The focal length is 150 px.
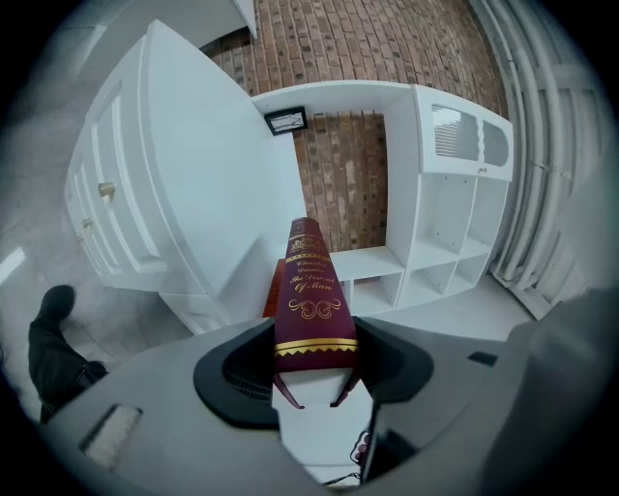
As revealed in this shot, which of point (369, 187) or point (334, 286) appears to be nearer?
point (334, 286)

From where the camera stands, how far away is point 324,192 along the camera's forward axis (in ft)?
2.439

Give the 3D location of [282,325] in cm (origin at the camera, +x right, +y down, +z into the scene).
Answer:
(-2.0, 5.3, 8.9)

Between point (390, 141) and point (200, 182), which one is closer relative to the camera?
point (200, 182)

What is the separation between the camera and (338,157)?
2.165ft

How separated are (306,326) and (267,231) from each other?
35.2 centimetres

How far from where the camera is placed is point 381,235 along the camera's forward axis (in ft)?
2.799

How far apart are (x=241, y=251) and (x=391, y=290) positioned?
780mm

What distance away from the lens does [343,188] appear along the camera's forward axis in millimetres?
731

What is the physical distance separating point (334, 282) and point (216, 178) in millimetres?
234

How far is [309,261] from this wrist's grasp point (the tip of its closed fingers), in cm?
4.4

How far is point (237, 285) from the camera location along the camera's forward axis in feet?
0.760

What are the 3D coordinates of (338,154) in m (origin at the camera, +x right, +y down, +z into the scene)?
(0.126, -0.447, 0.654)

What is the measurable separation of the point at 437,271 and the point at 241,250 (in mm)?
1025

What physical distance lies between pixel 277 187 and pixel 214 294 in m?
0.472

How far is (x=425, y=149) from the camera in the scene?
35.3cm

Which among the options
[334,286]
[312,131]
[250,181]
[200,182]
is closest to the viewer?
[334,286]

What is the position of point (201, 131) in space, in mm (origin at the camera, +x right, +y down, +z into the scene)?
(-166, -171, 155)

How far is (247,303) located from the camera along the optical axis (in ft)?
0.823

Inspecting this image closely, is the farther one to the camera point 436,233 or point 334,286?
point 436,233

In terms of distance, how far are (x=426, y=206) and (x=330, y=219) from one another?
55.5cm

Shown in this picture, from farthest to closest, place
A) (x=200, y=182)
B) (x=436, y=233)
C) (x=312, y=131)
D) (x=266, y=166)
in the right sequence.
(x=436, y=233), (x=312, y=131), (x=266, y=166), (x=200, y=182)

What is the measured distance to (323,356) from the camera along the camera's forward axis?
0.223 feet

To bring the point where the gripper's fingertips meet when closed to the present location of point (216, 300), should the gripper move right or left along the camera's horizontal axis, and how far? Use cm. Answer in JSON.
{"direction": "left", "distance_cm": 14.7}

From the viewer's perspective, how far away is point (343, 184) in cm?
72.2

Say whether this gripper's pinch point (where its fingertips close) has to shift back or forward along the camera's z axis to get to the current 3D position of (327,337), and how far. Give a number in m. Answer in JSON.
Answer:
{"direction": "back", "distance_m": 0.033}

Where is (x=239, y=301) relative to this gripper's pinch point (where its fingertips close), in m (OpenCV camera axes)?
(-0.135, 0.045, 0.119)
